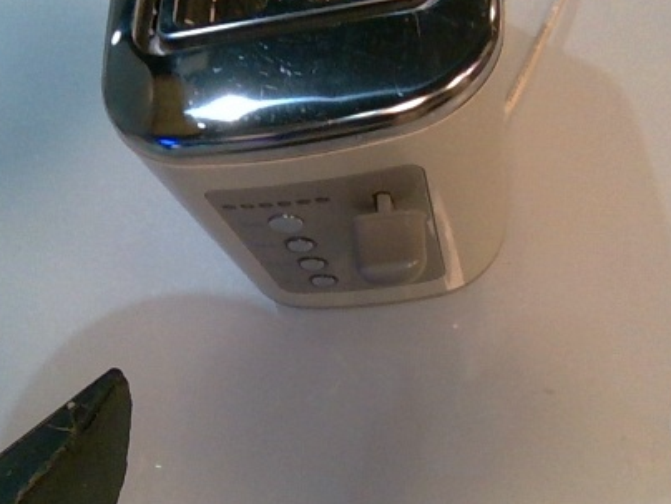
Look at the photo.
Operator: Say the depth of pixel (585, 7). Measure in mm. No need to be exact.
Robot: about 445 mm
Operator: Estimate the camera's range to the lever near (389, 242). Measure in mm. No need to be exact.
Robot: about 254 mm
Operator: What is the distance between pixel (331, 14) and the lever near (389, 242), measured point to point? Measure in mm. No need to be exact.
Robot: about 85 mm
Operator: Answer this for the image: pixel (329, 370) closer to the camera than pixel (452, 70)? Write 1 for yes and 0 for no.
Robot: 0
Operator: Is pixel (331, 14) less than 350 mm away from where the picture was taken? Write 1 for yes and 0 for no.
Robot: 1
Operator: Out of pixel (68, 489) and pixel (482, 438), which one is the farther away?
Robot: pixel (482, 438)
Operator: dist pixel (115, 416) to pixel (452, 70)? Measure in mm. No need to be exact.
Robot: about 156 mm
